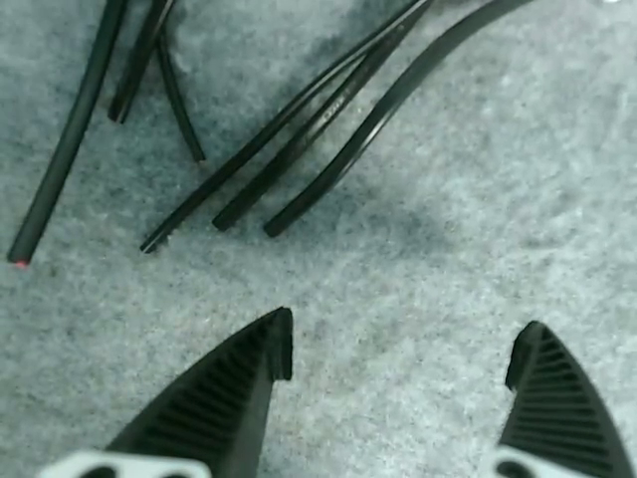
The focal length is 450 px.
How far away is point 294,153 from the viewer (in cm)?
13.8

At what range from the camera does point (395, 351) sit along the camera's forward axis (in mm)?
153

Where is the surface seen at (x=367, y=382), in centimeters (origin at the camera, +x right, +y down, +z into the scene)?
(1.3, 4.9, 15.5)

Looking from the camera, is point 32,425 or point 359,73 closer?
point 359,73

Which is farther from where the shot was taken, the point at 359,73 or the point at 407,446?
the point at 407,446

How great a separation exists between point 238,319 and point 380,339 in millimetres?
49

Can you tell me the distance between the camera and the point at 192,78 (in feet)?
0.47

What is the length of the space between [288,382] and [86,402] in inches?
2.77

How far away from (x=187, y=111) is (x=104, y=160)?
3.2cm

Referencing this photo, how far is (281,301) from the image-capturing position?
0.496 ft

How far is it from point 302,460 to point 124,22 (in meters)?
0.16

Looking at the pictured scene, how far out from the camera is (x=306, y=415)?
156 millimetres

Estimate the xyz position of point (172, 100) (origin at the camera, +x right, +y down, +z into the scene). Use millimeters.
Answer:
(-49, -43, 141)

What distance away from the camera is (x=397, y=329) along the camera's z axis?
152mm

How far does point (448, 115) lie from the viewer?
0.469 feet

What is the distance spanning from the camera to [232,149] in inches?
5.68

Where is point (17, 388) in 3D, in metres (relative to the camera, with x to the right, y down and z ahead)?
(-0.108, 0.052, 0.155)

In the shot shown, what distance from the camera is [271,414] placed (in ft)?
0.51

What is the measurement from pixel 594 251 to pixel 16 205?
0.19m
